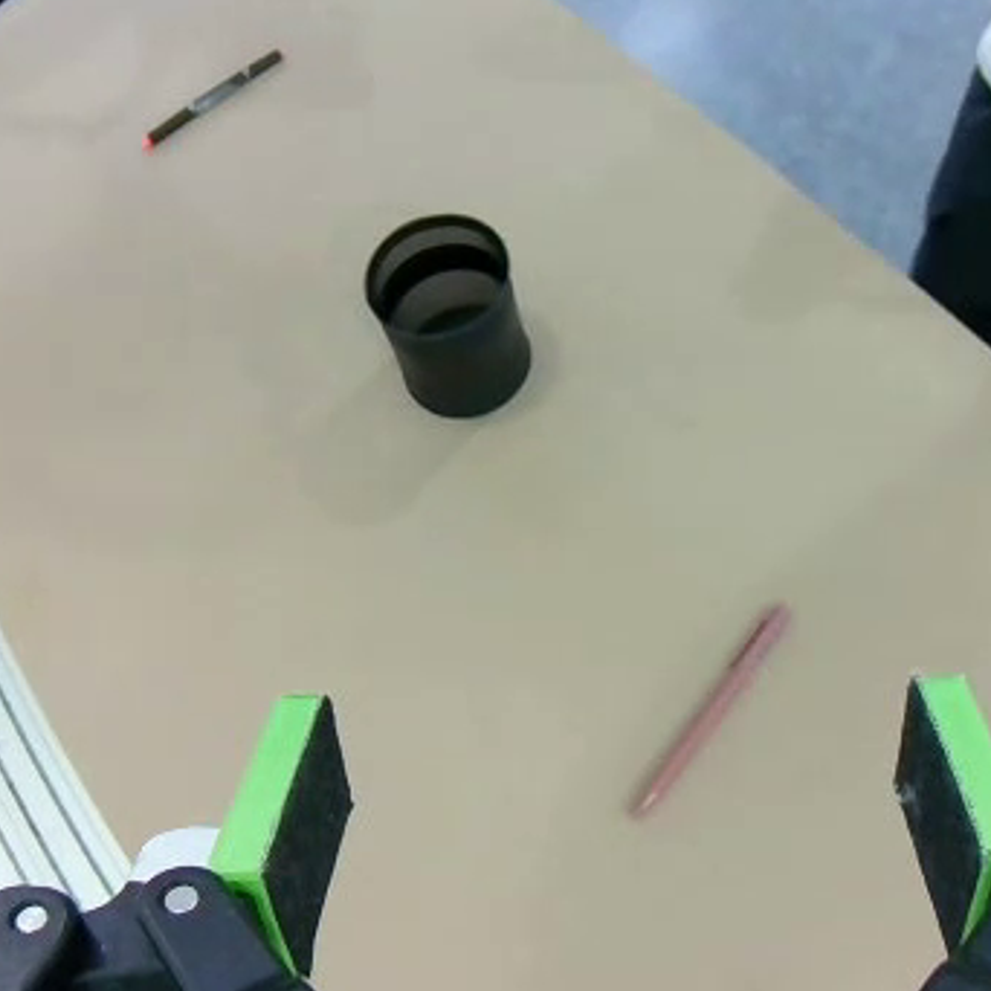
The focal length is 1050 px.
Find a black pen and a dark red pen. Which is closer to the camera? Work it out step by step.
Black pen: pixel (215, 99), depth ≈ 77.5 cm
Dark red pen: pixel (717, 708), depth ≈ 54.6 cm
Depths: 54.6 < 77.5
Closer: dark red pen
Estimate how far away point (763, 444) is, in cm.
62.0
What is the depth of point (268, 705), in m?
0.563
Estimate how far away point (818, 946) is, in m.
0.489
